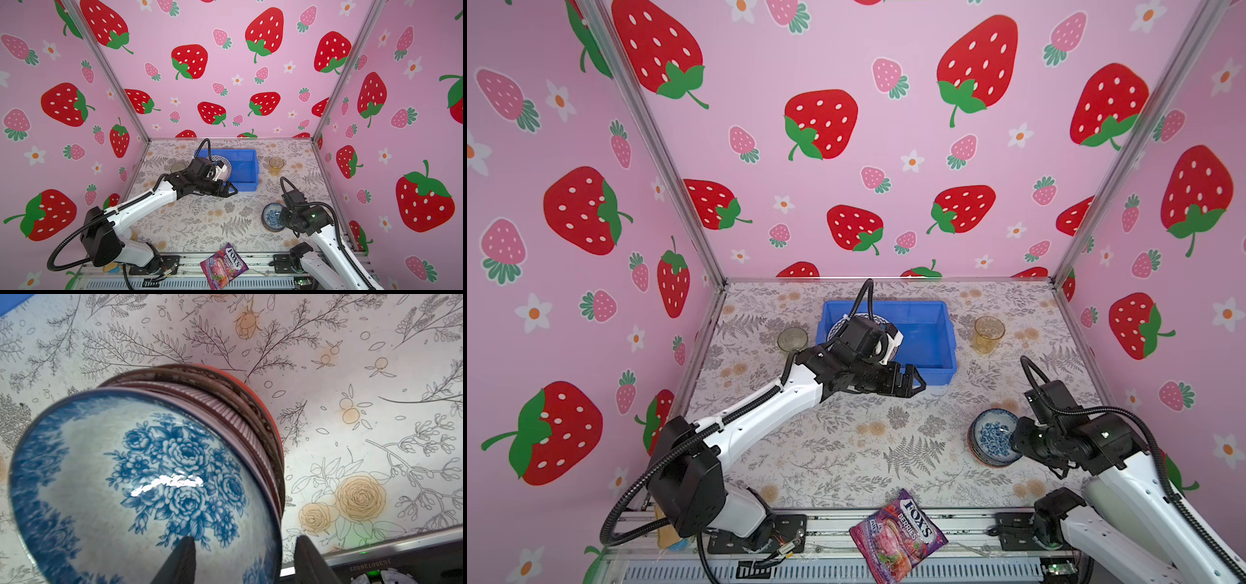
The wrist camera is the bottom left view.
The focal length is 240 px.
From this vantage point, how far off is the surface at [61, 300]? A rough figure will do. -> 220 mm
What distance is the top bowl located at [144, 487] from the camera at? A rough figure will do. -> 151 mm
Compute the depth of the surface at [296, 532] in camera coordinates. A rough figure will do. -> 221 mm
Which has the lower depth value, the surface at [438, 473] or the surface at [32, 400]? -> The surface at [438, 473]
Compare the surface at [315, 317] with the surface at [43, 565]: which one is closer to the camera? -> The surface at [43, 565]
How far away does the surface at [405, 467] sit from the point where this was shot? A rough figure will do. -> 184 mm
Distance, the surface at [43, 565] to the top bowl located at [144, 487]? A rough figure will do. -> 53 mm
